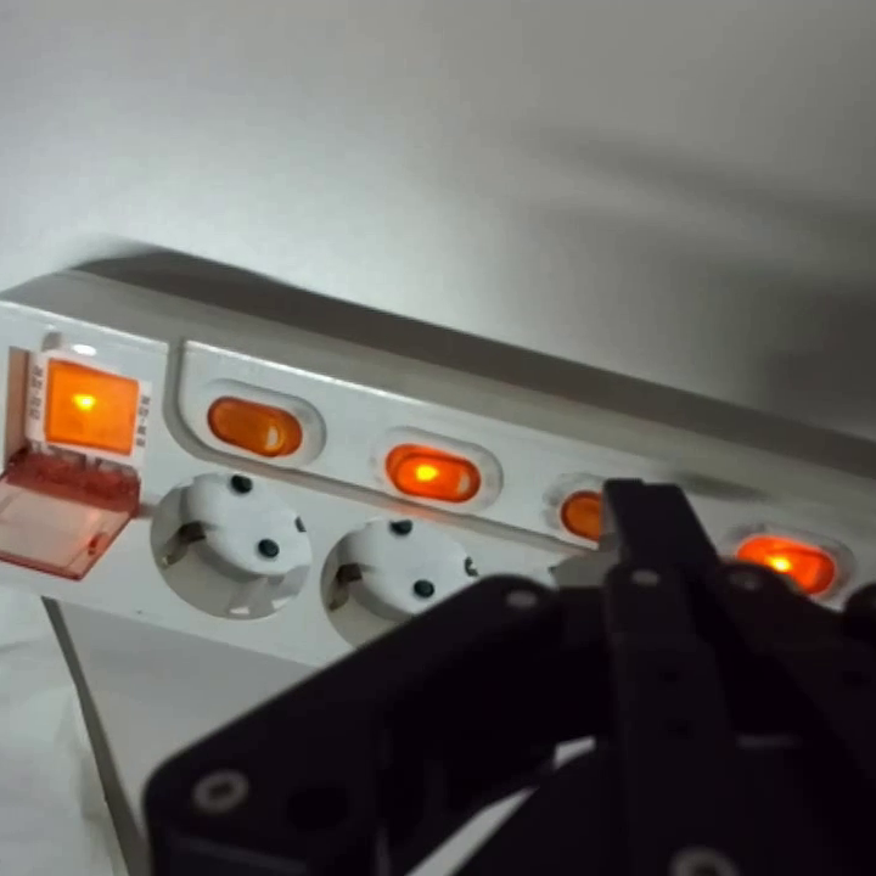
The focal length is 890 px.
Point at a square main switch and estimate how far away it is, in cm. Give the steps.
Pixel: (90, 405)
Edges: (44, 399), (136, 418)
Size in the image = sqrt((136 - 44)**2 + (418 - 399)**2) = 94 px
True size ~ 2.2 cm
Distance = focal length * true size / size in the image = 890 * 2.2 / 94 = 20.8 cm
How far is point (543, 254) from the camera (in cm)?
22.1
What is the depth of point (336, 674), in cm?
10.3
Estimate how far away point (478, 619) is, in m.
0.12
